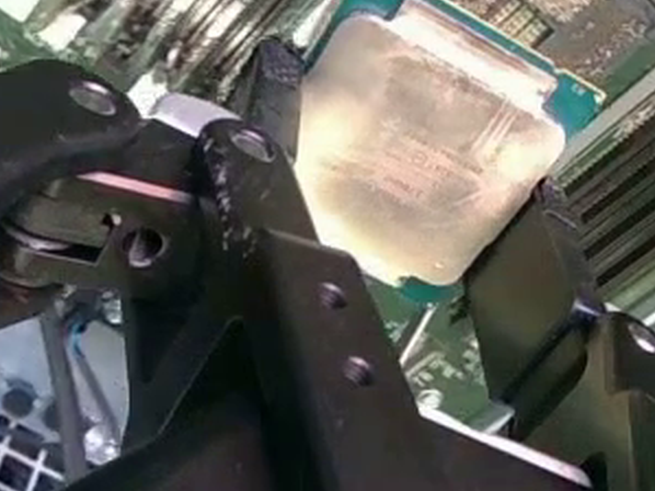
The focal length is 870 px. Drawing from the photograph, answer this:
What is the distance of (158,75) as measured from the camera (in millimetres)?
199

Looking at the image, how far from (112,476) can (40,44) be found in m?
0.17

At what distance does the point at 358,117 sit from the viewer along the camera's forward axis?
0.14 metres

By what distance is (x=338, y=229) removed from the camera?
150 mm

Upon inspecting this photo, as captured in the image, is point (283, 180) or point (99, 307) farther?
point (99, 307)

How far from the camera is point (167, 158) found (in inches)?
4.33

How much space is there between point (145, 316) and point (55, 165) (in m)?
0.02

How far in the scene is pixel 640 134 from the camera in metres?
0.22

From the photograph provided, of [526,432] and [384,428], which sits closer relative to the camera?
[384,428]

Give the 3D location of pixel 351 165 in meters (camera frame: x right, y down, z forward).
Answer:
(0.004, -0.013, 0.143)

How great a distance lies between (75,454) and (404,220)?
124 mm

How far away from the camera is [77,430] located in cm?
22.8

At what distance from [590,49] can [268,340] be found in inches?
5.84

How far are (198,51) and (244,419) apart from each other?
14.4cm

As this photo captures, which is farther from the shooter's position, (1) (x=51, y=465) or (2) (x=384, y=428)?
(1) (x=51, y=465)

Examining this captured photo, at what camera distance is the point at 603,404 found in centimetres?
10.4

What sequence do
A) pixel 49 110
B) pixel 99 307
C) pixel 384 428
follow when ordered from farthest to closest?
pixel 99 307
pixel 49 110
pixel 384 428

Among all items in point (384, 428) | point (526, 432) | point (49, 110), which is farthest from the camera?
point (526, 432)

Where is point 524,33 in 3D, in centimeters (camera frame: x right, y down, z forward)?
(4.6, -4.9, 19.9)

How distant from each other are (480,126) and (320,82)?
0.086 ft

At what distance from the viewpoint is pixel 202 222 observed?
0.10 metres

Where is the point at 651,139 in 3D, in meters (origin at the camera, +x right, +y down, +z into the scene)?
(0.082, -0.027, 0.217)

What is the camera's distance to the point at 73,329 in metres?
0.24
